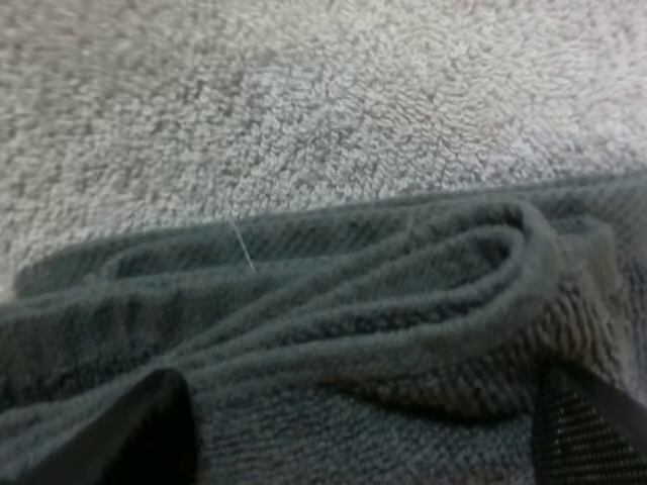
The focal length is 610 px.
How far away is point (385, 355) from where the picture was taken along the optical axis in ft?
0.32

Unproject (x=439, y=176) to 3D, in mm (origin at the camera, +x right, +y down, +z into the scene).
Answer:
(24, -18, 142)

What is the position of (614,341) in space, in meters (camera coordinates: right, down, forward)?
(0.048, 0.015, 0.106)

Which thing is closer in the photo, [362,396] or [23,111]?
[362,396]

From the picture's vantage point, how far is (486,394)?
0.10m

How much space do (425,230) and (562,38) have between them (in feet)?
0.19

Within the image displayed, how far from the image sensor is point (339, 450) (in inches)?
3.87

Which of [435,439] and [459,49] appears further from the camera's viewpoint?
[459,49]

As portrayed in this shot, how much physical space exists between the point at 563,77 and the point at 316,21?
55 mm

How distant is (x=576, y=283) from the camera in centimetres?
10.1

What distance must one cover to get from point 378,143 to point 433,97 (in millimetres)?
16

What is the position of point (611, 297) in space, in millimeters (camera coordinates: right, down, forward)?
(50, 8, 112)

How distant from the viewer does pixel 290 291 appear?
4.45 inches

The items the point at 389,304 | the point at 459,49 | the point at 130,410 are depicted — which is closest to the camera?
the point at 130,410

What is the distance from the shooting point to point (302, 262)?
0.392 feet

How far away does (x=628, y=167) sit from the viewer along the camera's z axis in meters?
0.14

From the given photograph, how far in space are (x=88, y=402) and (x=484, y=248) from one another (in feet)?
0.24

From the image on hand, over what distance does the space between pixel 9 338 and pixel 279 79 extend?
0.08 m

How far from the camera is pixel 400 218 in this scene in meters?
0.12

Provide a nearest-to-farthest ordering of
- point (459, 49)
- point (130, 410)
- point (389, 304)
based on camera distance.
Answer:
point (130, 410), point (389, 304), point (459, 49)

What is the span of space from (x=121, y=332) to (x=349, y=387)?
0.150 ft

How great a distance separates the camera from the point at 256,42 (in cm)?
13.5
